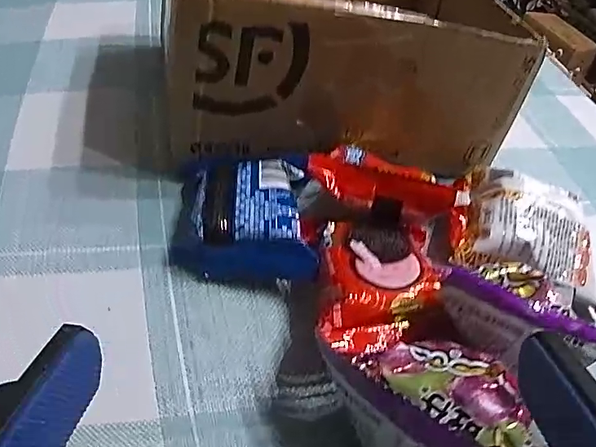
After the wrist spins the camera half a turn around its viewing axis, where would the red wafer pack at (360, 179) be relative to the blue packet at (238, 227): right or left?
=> left
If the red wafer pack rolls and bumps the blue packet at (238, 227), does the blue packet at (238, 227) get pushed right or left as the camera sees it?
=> left
